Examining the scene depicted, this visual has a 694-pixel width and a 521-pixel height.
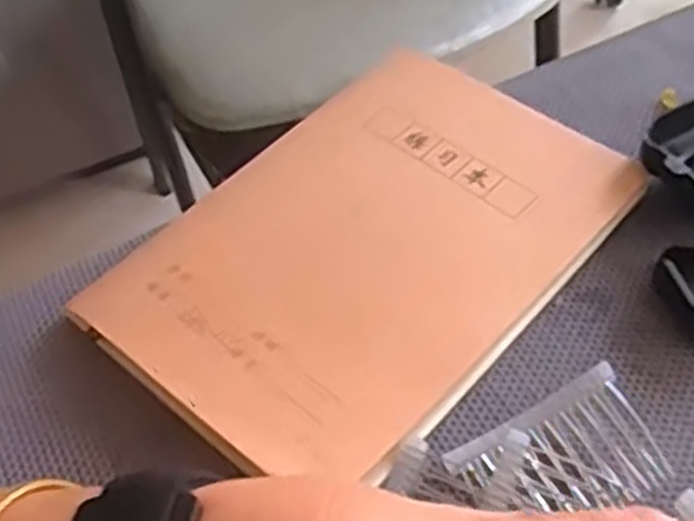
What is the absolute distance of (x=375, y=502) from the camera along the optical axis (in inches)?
9.61

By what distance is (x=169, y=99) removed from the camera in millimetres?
981

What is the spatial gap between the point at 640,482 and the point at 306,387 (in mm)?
115

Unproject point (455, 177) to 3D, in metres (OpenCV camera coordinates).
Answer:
(0.046, -0.035, 0.385)

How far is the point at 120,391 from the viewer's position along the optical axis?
370 millimetres

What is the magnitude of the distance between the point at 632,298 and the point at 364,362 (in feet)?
0.364

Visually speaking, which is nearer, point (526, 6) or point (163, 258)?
point (163, 258)

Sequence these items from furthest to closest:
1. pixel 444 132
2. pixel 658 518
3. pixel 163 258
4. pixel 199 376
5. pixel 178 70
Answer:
pixel 178 70 → pixel 444 132 → pixel 163 258 → pixel 199 376 → pixel 658 518

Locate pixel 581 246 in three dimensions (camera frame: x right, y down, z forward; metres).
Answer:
(0.092, -0.005, 0.358)

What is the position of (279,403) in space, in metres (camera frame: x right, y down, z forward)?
(-0.023, 0.049, 0.314)

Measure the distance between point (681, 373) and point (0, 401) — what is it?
0.859 ft

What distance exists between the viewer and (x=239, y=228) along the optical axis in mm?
372

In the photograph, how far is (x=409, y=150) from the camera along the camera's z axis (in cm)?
39.5

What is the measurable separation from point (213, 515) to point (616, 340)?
0.176m

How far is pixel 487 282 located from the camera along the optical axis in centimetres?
34.9

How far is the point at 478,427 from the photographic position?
32.0 centimetres

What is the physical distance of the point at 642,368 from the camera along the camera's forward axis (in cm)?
33.6

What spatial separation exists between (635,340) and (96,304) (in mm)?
206

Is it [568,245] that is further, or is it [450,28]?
[450,28]

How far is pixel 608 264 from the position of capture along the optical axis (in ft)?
1.204

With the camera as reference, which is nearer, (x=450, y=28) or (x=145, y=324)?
(x=145, y=324)

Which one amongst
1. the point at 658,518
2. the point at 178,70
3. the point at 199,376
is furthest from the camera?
the point at 178,70

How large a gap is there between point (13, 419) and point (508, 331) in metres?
0.198
